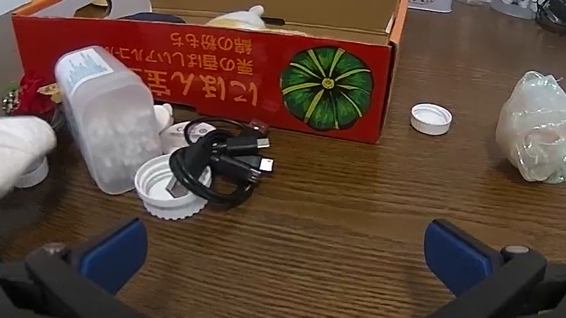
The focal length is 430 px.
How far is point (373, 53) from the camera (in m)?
0.24
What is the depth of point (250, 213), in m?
0.22
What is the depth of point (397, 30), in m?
0.26
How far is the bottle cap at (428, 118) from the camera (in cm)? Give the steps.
True size ≈ 3.0 cm
Opposite edges: (410, 114), (450, 124)
Apparent size = √((450 − 410)² + (124 − 114)²) = 41 px
Distance = focal length × true size ÷ apparent size = 430 × 3.0 ÷ 41 = 31.5 cm
